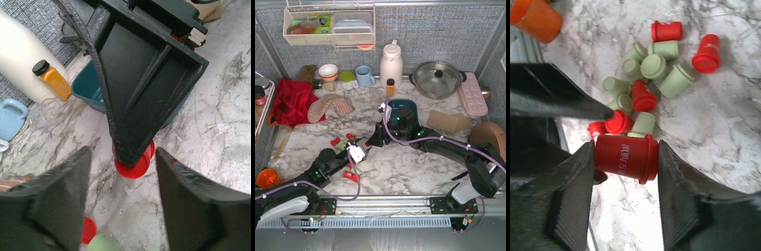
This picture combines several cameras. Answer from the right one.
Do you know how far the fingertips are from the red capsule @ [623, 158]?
1.4 cm
